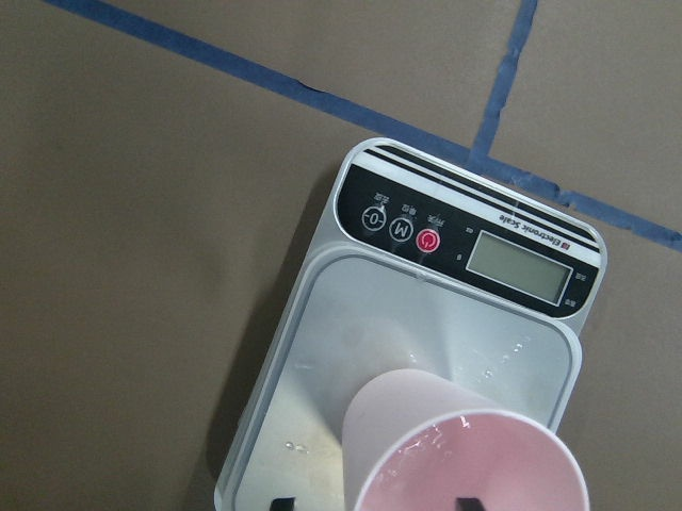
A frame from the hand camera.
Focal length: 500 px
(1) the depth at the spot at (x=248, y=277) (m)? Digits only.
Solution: 0.253
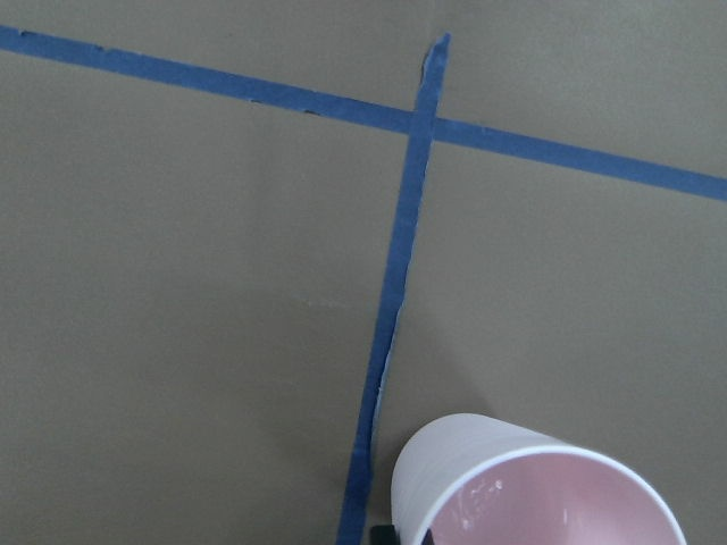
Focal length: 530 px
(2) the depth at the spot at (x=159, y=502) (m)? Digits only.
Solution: 0.203
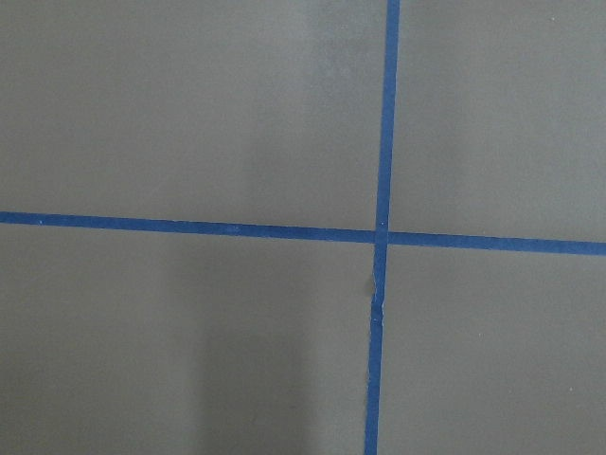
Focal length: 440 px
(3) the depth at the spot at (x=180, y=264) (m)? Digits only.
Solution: 0.363
